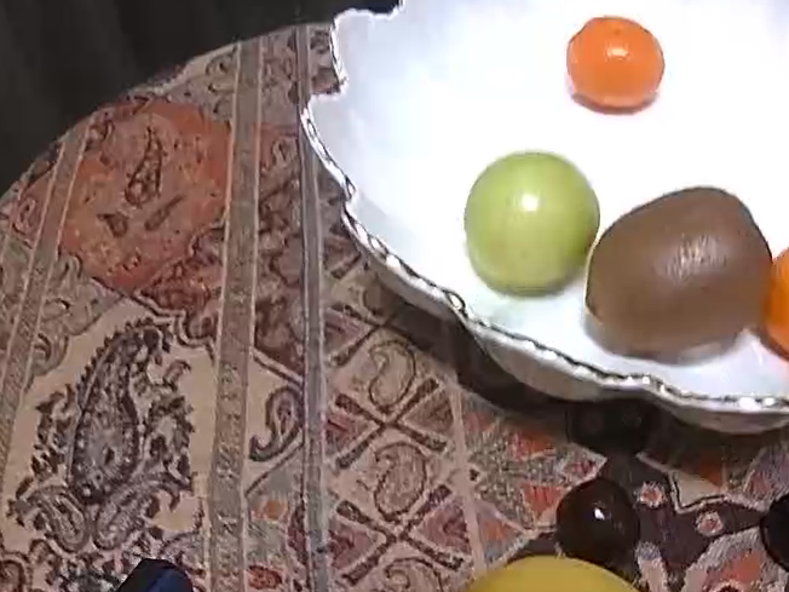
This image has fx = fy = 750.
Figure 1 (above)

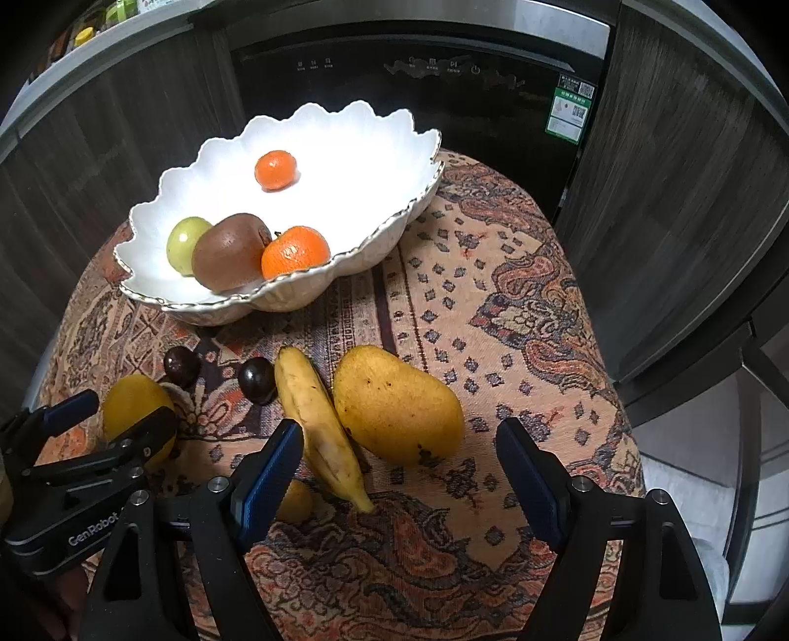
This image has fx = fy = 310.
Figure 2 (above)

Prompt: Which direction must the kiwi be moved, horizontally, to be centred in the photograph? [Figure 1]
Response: Left.

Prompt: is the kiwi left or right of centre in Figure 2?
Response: Left.

